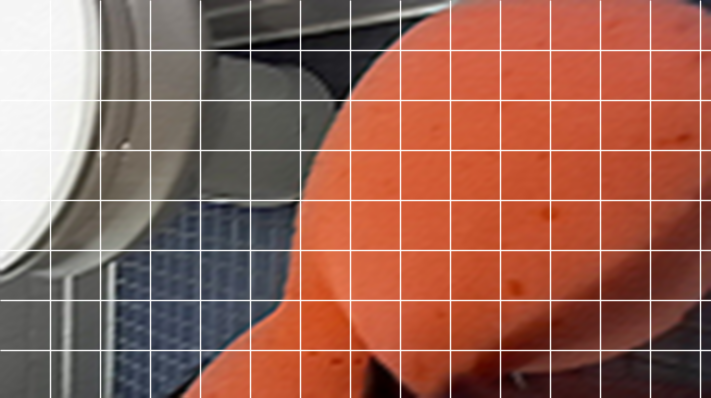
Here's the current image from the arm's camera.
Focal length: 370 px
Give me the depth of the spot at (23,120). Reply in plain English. 25.5 cm from the camera.
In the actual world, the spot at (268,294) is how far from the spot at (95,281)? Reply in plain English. My estimate is 52.2 cm.
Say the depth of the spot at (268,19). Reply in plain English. 64.1 cm from the camera.
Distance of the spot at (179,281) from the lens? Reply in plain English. The depth is 86.0 cm.
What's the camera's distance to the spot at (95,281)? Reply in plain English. About 93.8 cm from the camera.
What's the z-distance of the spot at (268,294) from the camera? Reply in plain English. That's 74.4 cm.
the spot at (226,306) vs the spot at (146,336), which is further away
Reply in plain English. It's the spot at (146,336).
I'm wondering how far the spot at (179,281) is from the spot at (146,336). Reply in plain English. Looks like 19.9 cm.
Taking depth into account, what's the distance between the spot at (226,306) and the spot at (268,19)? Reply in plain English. Around 57.9 cm.
